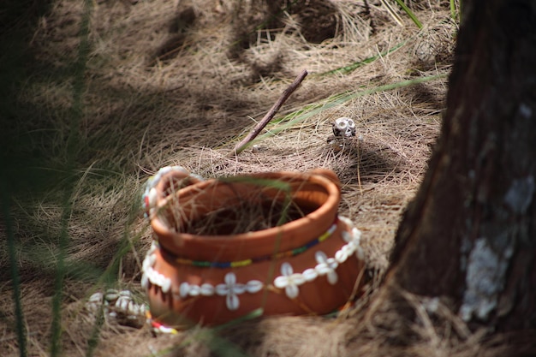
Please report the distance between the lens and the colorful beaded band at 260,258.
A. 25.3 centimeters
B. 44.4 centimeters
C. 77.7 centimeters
C.
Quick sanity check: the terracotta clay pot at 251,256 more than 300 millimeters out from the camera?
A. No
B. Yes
B.
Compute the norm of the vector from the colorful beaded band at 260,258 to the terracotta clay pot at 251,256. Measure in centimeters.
0.9 centimeters
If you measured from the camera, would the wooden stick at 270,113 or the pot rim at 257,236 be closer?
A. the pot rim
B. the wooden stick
A.
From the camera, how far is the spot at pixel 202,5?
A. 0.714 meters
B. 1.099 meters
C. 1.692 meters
C.
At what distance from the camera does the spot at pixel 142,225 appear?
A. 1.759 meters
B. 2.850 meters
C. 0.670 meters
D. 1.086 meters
D.
